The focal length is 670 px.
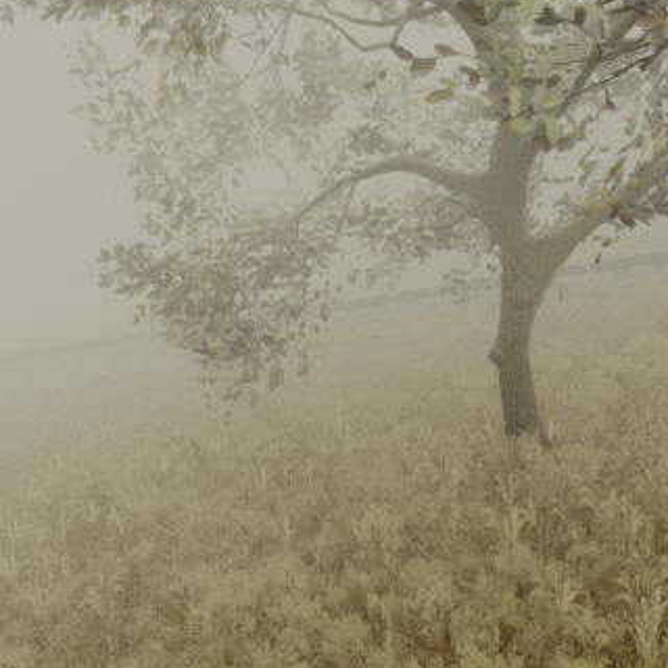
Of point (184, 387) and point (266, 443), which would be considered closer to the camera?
point (266, 443)

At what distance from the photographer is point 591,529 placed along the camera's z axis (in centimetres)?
657

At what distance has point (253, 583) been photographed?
5.91 meters

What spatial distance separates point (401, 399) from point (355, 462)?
2894 millimetres

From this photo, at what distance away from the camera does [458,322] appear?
19.7 m

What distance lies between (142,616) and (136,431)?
8418 millimetres

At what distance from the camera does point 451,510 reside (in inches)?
266

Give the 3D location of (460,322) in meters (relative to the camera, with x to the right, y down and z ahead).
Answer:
(3.52, -0.29, 19.70)

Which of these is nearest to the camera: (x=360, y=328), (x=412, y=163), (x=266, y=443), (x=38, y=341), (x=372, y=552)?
(x=372, y=552)

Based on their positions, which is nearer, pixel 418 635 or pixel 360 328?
pixel 418 635

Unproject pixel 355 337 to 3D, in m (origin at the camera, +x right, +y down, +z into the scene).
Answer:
(0.54, 0.13, 19.53)

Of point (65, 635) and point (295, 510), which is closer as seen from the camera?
point (65, 635)

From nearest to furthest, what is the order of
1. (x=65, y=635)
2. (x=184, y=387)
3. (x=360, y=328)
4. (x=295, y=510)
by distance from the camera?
(x=65, y=635) < (x=295, y=510) < (x=184, y=387) < (x=360, y=328)

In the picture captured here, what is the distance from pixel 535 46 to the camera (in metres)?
4.59

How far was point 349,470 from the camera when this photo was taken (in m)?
8.93

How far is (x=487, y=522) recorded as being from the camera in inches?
253

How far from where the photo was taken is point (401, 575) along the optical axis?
238 inches

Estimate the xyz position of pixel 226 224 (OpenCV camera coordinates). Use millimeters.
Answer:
(-1814, -1783, 10911)

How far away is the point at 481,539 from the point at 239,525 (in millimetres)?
2633

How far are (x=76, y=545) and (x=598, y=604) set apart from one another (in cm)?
600

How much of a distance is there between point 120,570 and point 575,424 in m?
6.03

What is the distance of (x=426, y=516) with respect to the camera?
21.9ft

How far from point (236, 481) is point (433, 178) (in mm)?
4961
